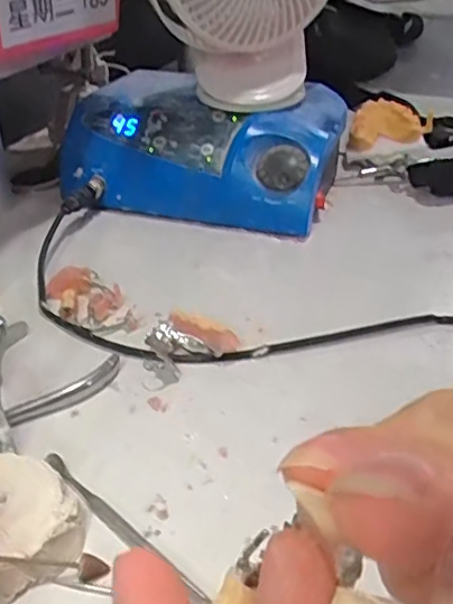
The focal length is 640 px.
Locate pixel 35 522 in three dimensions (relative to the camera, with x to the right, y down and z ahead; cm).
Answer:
(-8.1, 9.3, 27.2)

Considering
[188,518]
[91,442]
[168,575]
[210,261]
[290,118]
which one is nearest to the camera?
[168,575]

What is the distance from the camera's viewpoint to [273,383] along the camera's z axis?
36.7 cm

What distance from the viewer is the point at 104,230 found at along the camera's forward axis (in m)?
0.535

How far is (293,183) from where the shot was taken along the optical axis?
50.4 centimetres

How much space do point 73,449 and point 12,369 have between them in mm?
90

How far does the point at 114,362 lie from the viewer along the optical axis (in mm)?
384

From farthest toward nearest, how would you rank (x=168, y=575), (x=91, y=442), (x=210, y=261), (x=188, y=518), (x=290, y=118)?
(x=290, y=118)
(x=210, y=261)
(x=91, y=442)
(x=188, y=518)
(x=168, y=575)

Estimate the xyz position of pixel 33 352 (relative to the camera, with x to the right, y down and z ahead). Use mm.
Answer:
(-120, 31, 400)

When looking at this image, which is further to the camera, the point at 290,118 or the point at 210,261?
the point at 290,118

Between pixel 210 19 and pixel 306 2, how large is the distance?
0.273ft

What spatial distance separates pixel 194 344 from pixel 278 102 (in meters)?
0.258

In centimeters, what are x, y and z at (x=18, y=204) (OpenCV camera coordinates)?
(-18.9, -8.9, 58.3)

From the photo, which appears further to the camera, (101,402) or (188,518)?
(101,402)

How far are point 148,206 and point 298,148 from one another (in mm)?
136

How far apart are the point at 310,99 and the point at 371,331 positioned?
0.265 metres

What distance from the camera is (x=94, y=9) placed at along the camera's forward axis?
1.633ft

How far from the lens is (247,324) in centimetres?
41.8

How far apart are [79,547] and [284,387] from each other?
144 mm

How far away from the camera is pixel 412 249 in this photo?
0.507 m

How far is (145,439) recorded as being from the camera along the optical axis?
33.1 cm

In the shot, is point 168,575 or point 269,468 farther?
point 269,468

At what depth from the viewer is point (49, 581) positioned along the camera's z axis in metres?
0.263
